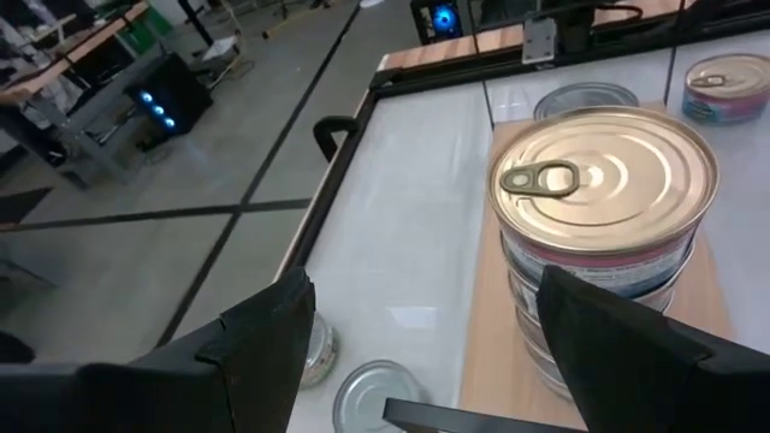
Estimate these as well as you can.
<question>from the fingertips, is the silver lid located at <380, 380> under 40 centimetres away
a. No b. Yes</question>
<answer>b.</answer>
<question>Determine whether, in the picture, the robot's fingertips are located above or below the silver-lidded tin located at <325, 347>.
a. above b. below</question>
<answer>a.</answer>
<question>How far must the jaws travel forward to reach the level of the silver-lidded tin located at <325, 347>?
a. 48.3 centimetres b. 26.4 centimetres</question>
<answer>b.</answer>
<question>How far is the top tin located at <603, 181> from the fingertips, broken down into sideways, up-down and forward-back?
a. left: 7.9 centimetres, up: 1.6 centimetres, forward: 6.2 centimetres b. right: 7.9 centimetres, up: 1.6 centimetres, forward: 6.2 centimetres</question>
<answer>b.</answer>
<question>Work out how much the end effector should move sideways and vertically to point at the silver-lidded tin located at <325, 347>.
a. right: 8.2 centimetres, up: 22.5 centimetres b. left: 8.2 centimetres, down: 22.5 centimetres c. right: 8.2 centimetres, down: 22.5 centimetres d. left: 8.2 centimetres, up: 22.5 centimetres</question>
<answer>b.</answer>
